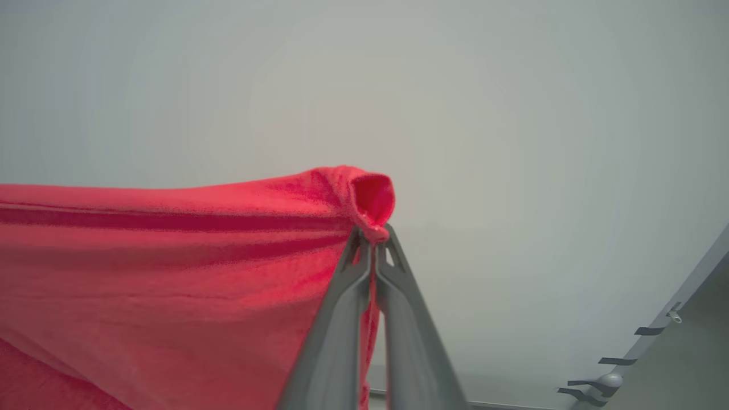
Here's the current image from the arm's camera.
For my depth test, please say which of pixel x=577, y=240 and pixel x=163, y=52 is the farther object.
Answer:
pixel x=577, y=240
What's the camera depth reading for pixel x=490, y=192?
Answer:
about 37.2 cm
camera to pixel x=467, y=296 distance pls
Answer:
about 46.3 cm
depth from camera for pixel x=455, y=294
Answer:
about 46.2 cm
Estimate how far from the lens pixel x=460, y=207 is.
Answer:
about 38.3 cm
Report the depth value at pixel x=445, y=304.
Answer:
about 47.6 cm
